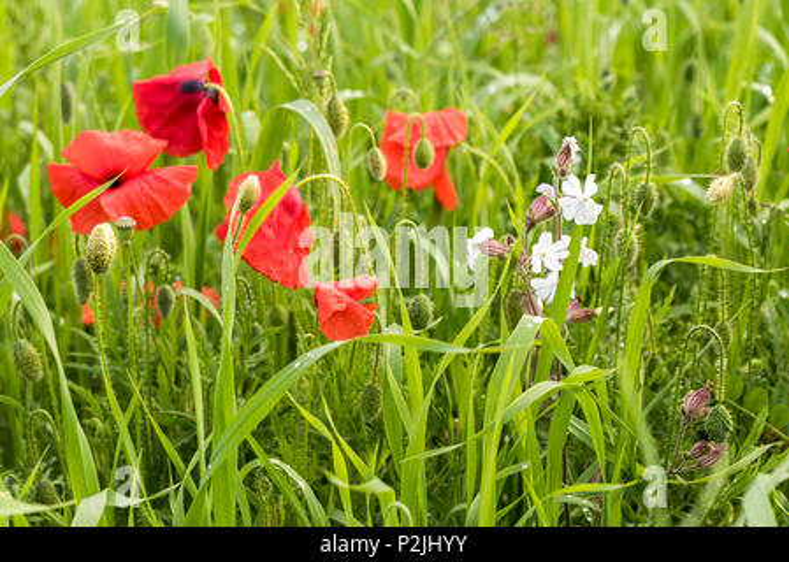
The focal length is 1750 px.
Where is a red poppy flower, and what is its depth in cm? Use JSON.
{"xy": [127, 188], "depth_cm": 80.6}
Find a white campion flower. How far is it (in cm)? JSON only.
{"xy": [580, 201], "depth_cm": 74.8}
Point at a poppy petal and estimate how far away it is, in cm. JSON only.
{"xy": [113, 153], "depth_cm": 81.6}
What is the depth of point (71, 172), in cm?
82.6
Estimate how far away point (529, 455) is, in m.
0.743
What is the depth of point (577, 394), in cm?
72.0
